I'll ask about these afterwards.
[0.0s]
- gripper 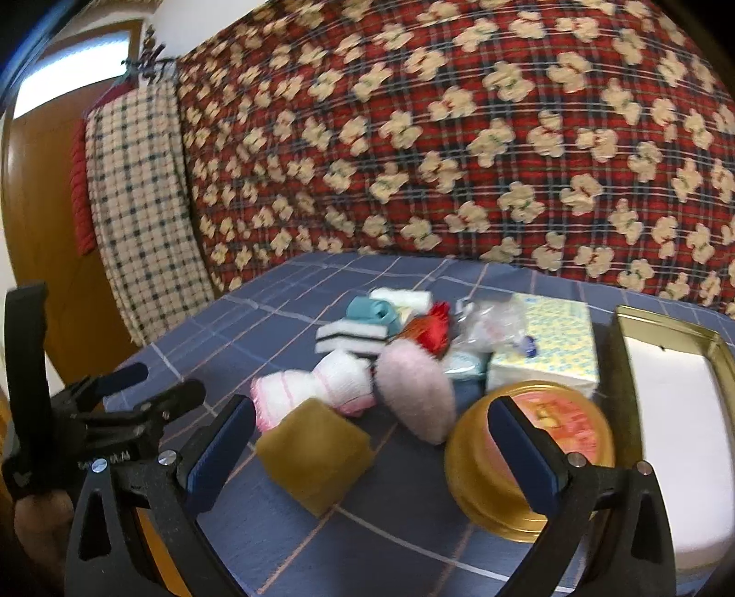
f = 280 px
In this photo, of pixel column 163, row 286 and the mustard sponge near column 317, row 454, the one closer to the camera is the mustard sponge near column 317, row 454.
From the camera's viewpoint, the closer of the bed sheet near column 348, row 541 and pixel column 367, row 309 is the bed sheet near column 348, row 541.
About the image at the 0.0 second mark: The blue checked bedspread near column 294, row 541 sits 0.142 m from the camera.
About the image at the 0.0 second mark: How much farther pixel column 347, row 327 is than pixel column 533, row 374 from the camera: 0.094 m.
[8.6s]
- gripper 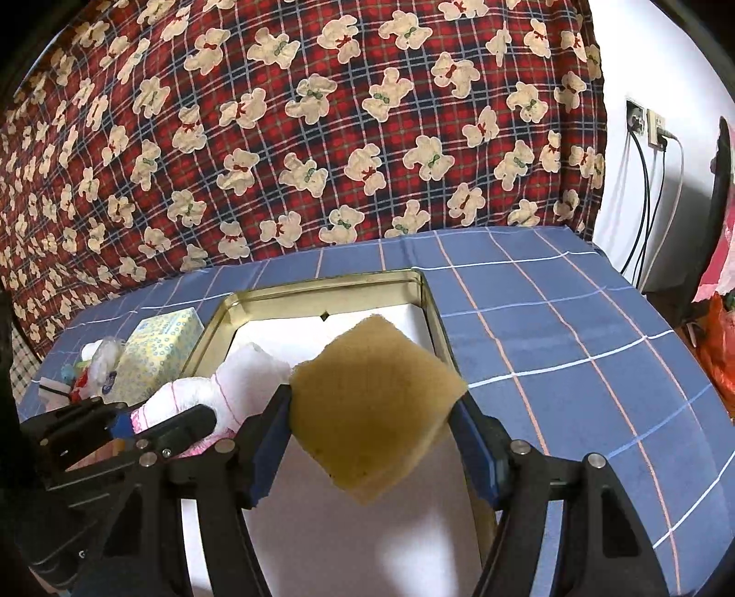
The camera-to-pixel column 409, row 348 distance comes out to 0.116 m.
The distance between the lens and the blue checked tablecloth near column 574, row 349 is 0.217 m.
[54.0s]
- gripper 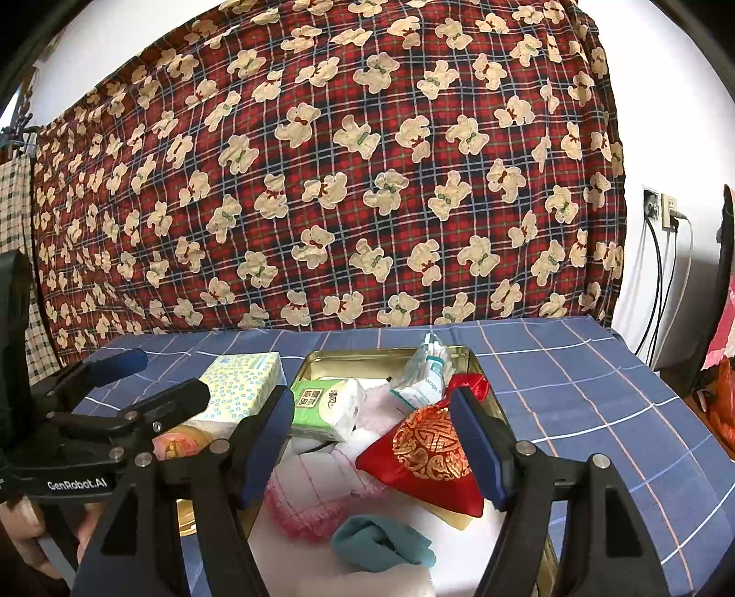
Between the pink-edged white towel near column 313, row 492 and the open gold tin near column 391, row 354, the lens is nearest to the pink-edged white towel.
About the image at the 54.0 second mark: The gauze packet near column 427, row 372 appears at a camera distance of 0.227 m.
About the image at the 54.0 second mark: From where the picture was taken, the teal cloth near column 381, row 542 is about 0.140 m away.
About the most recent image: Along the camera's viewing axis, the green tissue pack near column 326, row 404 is 0.208 m out.
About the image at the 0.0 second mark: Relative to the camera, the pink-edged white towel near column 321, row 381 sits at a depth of 0.217 m.
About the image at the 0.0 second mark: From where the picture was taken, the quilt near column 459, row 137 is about 0.376 m away.
